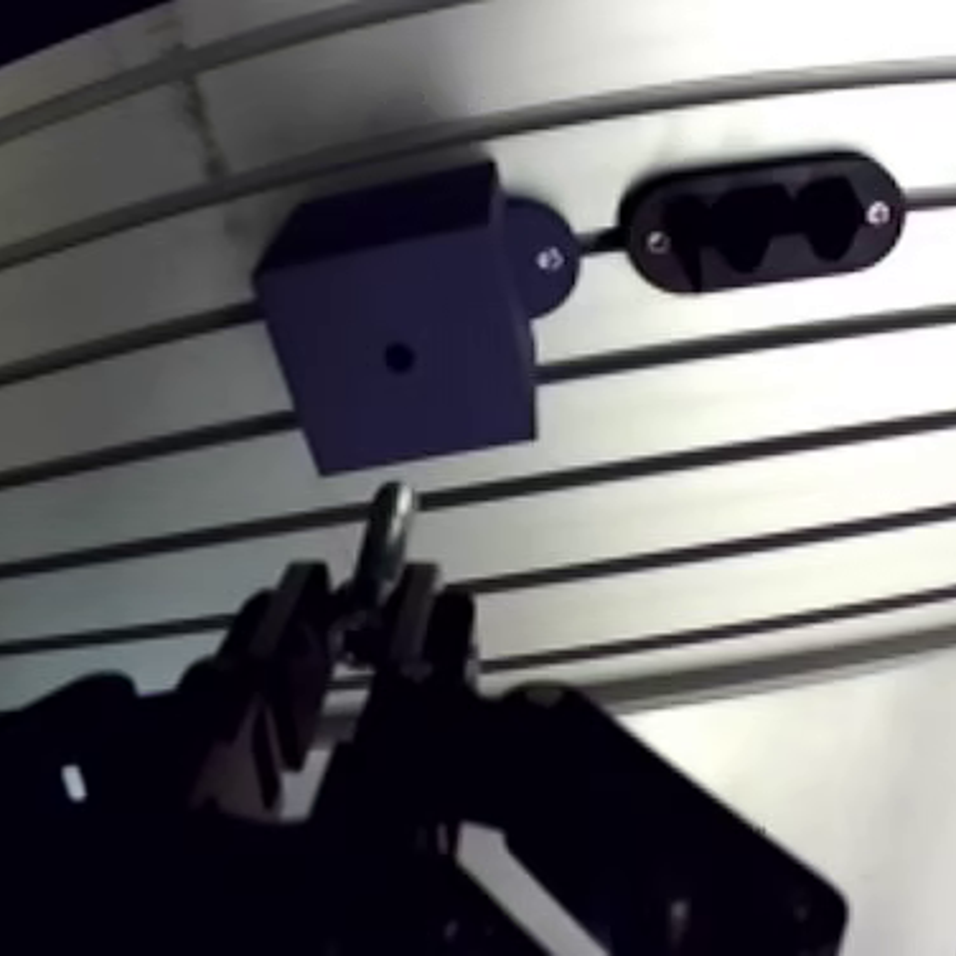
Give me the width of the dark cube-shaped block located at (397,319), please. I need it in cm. ~7.6 cm
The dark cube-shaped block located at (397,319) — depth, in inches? ~11.3 in
